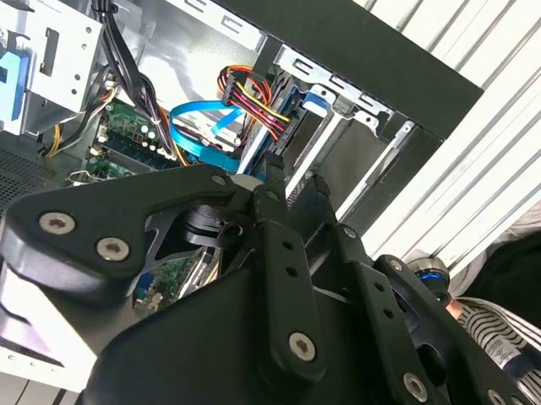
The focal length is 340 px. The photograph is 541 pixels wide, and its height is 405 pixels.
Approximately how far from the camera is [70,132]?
0.384m

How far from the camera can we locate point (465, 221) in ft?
1.523

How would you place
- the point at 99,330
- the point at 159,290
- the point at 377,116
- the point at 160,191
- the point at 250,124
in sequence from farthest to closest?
the point at 159,290 → the point at 250,124 → the point at 377,116 → the point at 160,191 → the point at 99,330

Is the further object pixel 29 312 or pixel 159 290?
pixel 159 290

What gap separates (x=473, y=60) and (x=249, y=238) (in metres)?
0.375

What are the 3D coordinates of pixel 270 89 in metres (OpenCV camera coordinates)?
(0.002, -0.097, 0.291)

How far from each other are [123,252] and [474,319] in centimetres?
85.0

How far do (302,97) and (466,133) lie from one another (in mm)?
273

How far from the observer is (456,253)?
1.607 ft

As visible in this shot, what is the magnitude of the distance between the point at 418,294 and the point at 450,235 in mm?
423

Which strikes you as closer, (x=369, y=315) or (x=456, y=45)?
(x=369, y=315)

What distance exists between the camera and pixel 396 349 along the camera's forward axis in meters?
0.074

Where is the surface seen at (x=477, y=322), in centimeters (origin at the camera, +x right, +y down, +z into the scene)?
(44.9, 26.3, 71.5)

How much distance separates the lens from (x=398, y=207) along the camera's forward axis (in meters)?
0.451

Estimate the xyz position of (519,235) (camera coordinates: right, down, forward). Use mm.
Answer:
(561, 78, 743)

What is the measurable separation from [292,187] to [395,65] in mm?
109

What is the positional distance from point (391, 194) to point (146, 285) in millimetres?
383

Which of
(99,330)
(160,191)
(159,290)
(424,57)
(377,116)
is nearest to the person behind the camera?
(99,330)

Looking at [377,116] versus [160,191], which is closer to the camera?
[160,191]

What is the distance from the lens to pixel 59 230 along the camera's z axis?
6.6 centimetres

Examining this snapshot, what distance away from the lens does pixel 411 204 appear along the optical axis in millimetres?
447

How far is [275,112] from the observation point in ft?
0.743

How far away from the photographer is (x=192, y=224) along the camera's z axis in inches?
4.35
